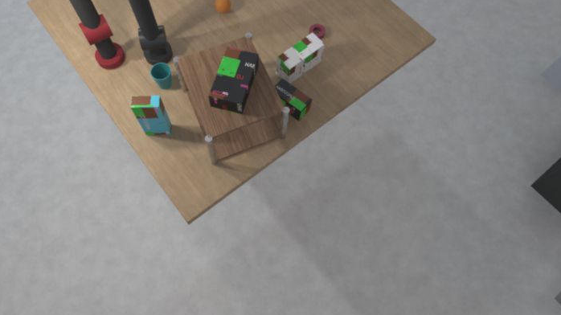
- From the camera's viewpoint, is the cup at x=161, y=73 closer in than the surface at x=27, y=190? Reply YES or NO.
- YES
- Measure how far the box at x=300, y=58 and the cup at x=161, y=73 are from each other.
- 0.48 metres
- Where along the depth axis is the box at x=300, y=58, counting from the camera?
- 1.41 metres
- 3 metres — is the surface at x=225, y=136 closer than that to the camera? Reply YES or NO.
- YES
